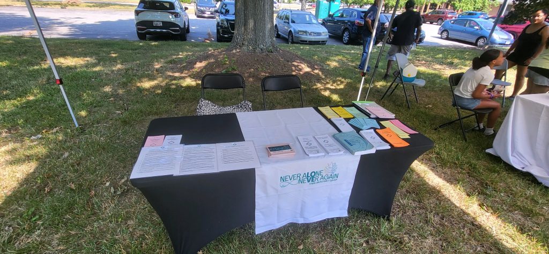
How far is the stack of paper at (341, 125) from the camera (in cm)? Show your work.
Opposite edges: (330, 119), (354, 131)
True span ≈ 23.6 cm
Apparent span = sqrt((354 - 330)^2 + (131 - 119)^2) = 27 px
Focal length ≈ 250 px
Distance = focal length * true span / apparent span = 250 * 23.6 / 27 = 218.5 cm
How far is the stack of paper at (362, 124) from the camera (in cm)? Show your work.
Opposite edges: (348, 123), (379, 124)
True span ≈ 26.6 cm
Apparent span = sqrt((379 - 348)^2 + (124 - 123)^2) = 31 px
Distance = focal length * true span / apparent span = 250 * 26.6 / 31 = 214.5 cm
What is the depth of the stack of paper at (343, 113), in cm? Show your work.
Opposite edges: (330, 107), (353, 117)
True span ≈ 24.3 cm
Apparent span = sqrt((353 - 330)^2 + (117 - 107)^2) = 25 px
Distance = focal length * true span / apparent span = 250 * 24.3 / 25 = 243.0 cm
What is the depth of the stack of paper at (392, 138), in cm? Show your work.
Opposite edges: (375, 129), (409, 144)
True span ≈ 28.3 cm
Apparent span = sqrt((409 - 375)^2 + (144 - 129)^2) = 37 px
Distance = focal length * true span / apparent span = 250 * 28.3 / 37 = 191.2 cm
